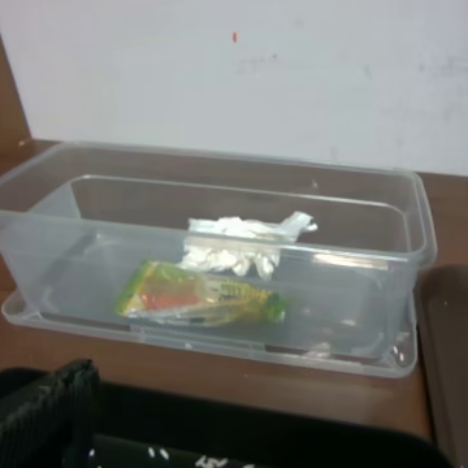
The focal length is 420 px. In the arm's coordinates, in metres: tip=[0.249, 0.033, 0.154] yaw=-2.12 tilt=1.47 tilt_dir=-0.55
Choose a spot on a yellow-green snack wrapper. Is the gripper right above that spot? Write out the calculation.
Yellow-green snack wrapper: at (199, 293)
Spot straight below the gripper: below the image
Offset right in the image: about -0.059 m
Offset up in the image: about 0.168 m
Image right, in the arm's axes = (cos(yaw), sin(yaw)) = (cos(-2.12), sin(-2.12)) = (-0.522, -0.853)
Image up, in the arm's axes = (-sin(yaw), cos(yaw)) = (0.853, -0.522)
Move = offset right * image right + offset up * image up = -0.059 * (-0.522, -0.853) + 0.168 * (0.853, -0.522) = (0.174, -0.037) m
New position = tip + move = (0.249, 0.033) + (0.174, -0.037) = (0.423, -0.004) m
Distance to move = sqrt(0.174^2 + (-0.037)^2) = 0.178 m
Lined up (within 0.02 m)? 0.178 >= 0.02, so no
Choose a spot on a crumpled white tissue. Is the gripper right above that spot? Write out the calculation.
Crumpled white tissue: at (243, 241)
Spot straight below the gripper: below the image
Offset right in the image: about -0.025 m
Offset up in the image: about 0.154 m
Image right, in the arm's axes = (cos(yaw), sin(yaw)) = (cos(-2.12), sin(-2.12)) = (-0.522, -0.853)
Image up, in the arm's axes = (-sin(yaw), cos(yaw)) = (0.853, -0.522)
Move = offset right * image right + offset up * image up = -0.025 * (-0.522, -0.853) + 0.154 * (0.853, -0.522) = (0.144, -0.059) m
New position = tip + move = (0.249, 0.033) + (0.144, -0.059) = (0.393, -0.026) m
Distance to move = sqrt(0.144^2 + (-0.059)^2) = 0.156 m
Lined up (within 0.02 m)? 0.156 >= 0.02, so no
